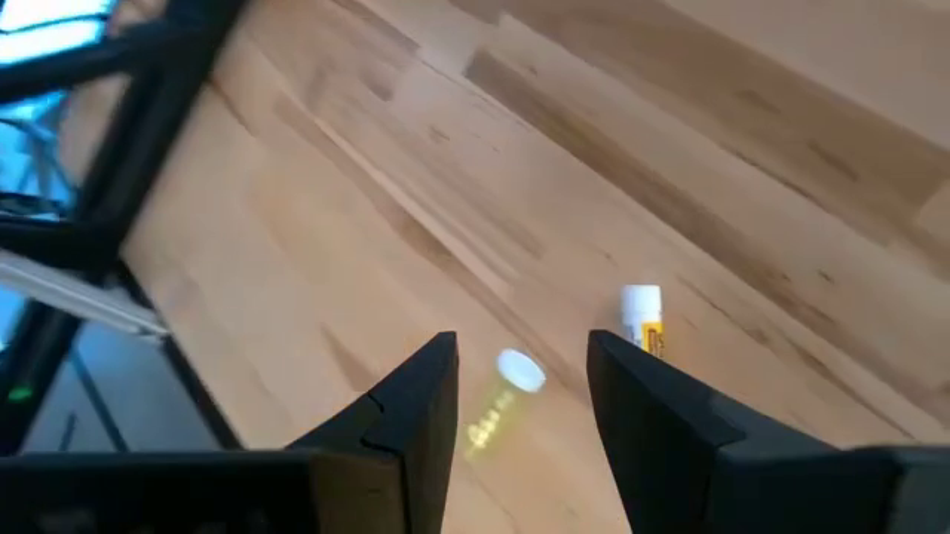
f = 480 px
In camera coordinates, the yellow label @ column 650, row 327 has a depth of 23 cm.
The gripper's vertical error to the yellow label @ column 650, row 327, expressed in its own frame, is 5 cm down.
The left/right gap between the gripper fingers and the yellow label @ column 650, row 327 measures 7 cm to the right.
